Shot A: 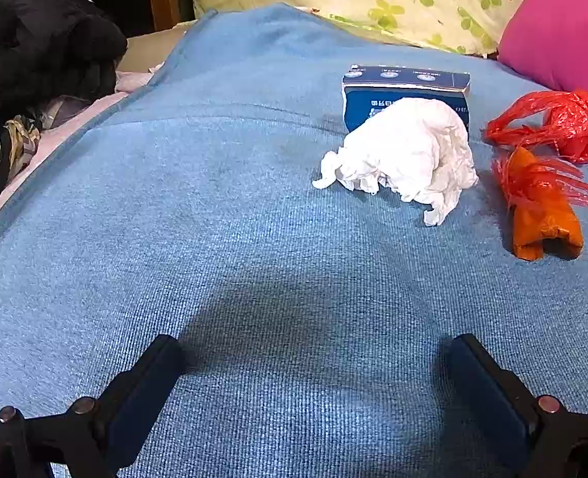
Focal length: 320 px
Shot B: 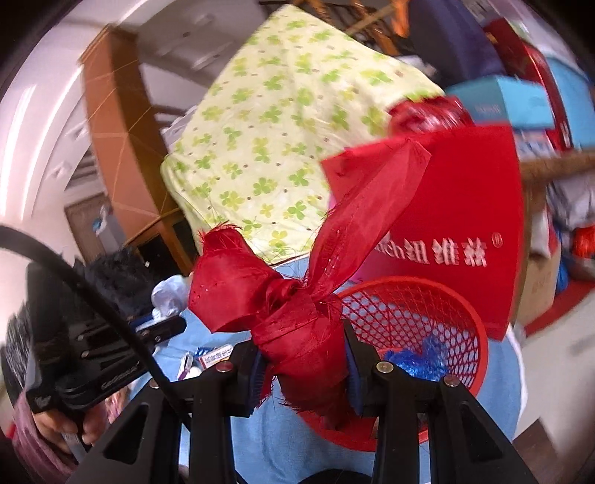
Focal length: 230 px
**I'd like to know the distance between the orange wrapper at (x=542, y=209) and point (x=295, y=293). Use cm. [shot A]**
12 cm

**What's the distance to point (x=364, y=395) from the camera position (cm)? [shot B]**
7 cm

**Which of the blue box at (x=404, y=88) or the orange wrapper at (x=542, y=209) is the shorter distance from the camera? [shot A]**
the orange wrapper

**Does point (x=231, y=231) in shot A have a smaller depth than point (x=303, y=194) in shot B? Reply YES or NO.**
YES

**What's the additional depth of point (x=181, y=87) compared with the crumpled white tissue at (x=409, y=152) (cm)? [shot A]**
25 cm

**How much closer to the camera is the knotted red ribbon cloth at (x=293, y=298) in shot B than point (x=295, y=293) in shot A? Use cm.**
3 cm

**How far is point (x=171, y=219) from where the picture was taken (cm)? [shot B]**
123 cm

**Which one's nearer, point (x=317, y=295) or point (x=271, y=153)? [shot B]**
point (x=317, y=295)

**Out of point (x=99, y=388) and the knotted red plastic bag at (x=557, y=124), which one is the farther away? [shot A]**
the knotted red plastic bag at (x=557, y=124)

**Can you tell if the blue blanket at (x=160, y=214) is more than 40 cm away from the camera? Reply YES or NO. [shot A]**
NO

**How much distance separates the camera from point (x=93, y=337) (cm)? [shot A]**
11 cm

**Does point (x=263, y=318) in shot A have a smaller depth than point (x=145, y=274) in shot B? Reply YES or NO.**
YES

